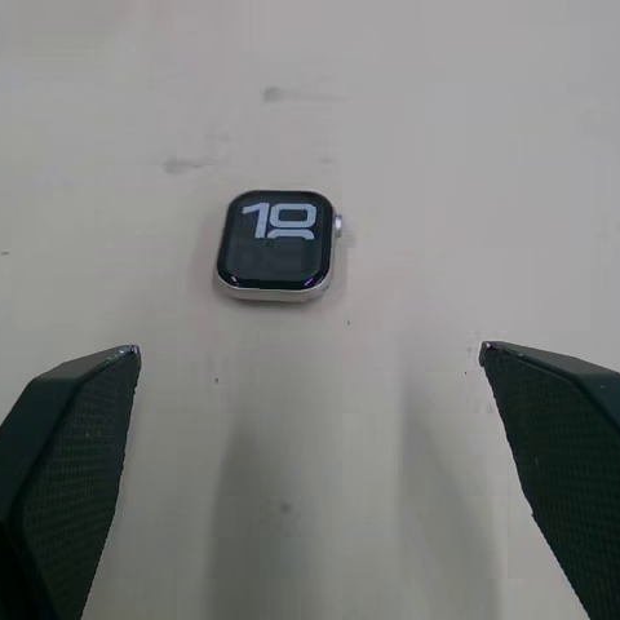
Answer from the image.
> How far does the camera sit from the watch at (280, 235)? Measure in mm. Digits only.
157
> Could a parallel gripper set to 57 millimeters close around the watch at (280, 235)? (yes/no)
yes
